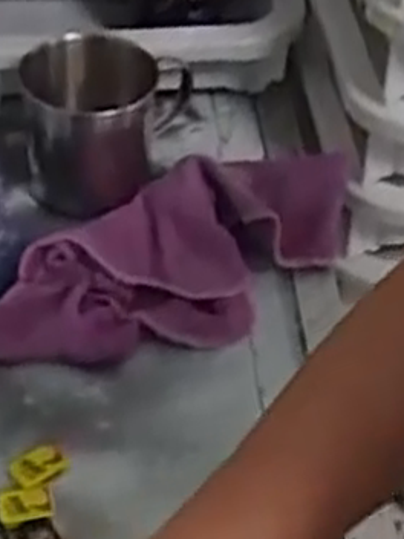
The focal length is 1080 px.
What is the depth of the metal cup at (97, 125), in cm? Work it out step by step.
Opposite edges: (89, 32), (89, 218)
True span ~ 11.3 cm
Apparent span = 218 - 32 = 186 px
Depth = focal length * true span / apparent span = 1080 * 11.3 / 186 = 65.6 cm
